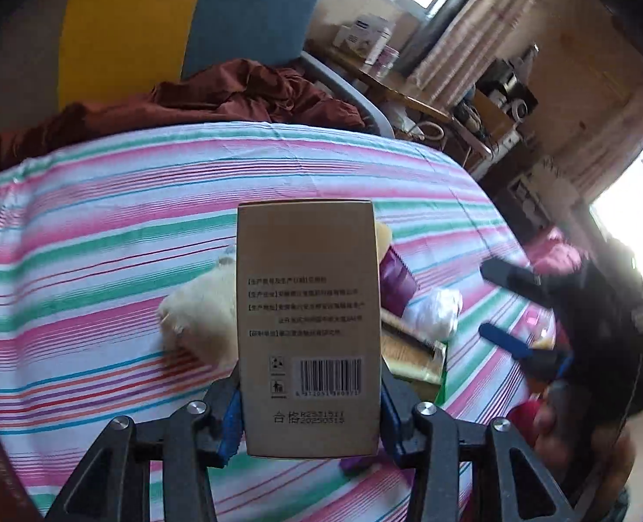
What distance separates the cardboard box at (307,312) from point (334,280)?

1.4 centimetres

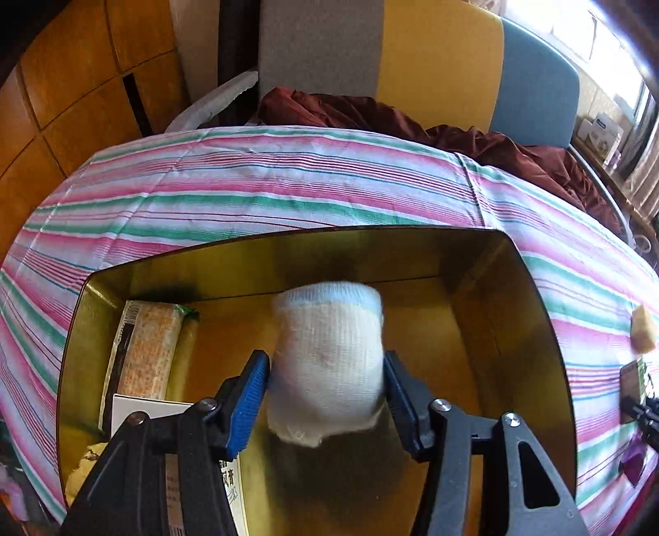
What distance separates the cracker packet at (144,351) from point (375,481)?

15.1 centimetres

